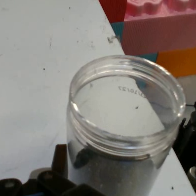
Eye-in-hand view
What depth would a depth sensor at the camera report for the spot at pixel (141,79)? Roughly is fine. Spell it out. One hundred eighty-one millimetres
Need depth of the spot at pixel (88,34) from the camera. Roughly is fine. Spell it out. Four hundred eighty-five millimetres
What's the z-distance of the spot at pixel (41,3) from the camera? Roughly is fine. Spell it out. Five hundred thirty-eight millimetres
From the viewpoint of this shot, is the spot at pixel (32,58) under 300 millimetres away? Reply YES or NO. NO
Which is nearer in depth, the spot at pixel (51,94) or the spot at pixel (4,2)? The spot at pixel (51,94)
